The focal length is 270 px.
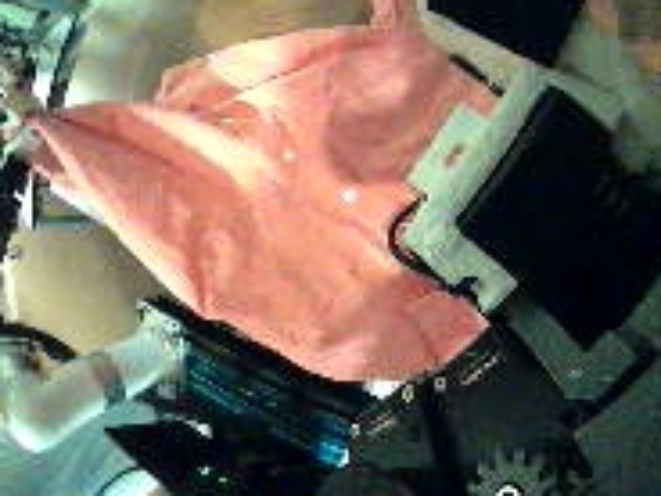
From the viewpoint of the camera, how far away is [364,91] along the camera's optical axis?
0.239 meters

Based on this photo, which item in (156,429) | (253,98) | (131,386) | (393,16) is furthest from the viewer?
(156,429)

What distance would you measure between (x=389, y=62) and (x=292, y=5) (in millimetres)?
162

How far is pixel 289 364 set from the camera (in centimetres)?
41.2

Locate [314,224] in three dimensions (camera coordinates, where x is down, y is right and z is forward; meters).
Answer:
(-0.024, -0.016, 0.274)

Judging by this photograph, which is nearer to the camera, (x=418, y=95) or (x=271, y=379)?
(x=418, y=95)

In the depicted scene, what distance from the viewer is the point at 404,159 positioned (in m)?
0.237

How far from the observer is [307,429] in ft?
1.255

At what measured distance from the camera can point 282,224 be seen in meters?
0.278

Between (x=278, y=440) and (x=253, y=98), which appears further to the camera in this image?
(x=278, y=440)

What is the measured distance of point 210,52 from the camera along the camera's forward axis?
0.976ft

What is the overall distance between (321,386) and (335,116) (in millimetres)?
362

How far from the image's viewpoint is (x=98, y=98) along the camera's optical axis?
0.397 m

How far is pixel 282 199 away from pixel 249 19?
0.252 meters

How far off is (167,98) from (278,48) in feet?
0.581

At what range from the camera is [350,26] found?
0.724ft

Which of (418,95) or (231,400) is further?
(231,400)

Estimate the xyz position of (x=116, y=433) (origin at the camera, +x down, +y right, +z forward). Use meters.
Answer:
(0.333, -0.372, 0.334)

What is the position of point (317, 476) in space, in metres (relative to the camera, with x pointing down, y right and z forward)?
(0.401, -0.020, 0.389)

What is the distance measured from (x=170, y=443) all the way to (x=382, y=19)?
0.740 metres

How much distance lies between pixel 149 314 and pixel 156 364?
0.102 meters

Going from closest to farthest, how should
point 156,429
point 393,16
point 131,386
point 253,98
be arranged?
point 393,16 < point 253,98 < point 131,386 < point 156,429

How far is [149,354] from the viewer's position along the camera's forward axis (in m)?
0.404
